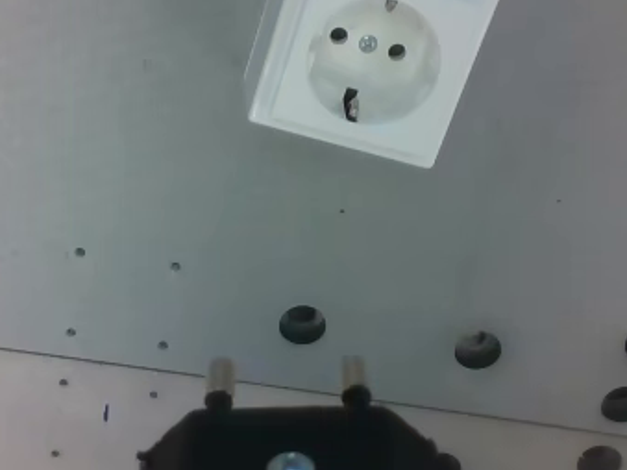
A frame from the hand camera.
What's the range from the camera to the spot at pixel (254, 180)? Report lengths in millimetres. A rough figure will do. Roughly 405 mm
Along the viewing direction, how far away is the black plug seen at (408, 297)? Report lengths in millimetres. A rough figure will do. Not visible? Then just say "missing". missing
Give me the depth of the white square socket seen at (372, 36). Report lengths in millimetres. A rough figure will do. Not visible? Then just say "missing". Roughly 346 mm
